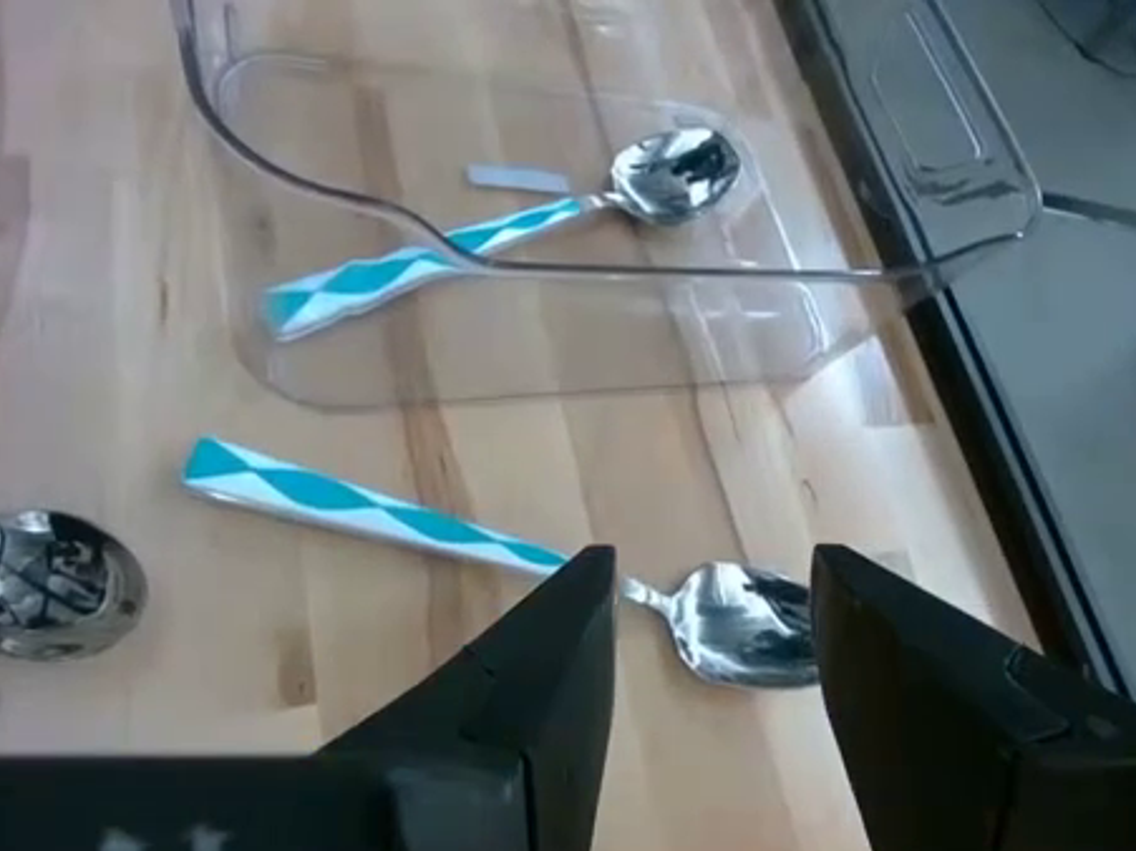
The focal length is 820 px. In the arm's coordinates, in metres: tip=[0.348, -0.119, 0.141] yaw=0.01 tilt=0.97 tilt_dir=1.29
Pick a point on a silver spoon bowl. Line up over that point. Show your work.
Silver spoon bowl: pixel (41, 580)
Where the gripper would land: (484, 771)
Gap right in the picture ≈ -0.109 m
Gap up in the picture ≈ 0.026 m
Picture right, in the arm's axes = (cos(yaw), sin(yaw)) = (cos(0.01), sin(0.01)) = (1.000, 0.010)
Picture up, in the arm's axes = (-sin(yaw), cos(yaw)) = (-0.010, 1.000)
Move = gap right × picture right + gap up × picture up = -0.109 × (1.000, 0.010) + 0.026 × (-0.010, 1.000) = (-0.109, 0.025) m
Goal = tip + move = (0.348, -0.119) + (-0.109, 0.025) = (0.239, -0.094) m
Distance to move = √((-0.109)² + 0.025²) = 0.112 m
Lined up before the move (within 0.02 m)? 0.112 ≥ 0.02, so no
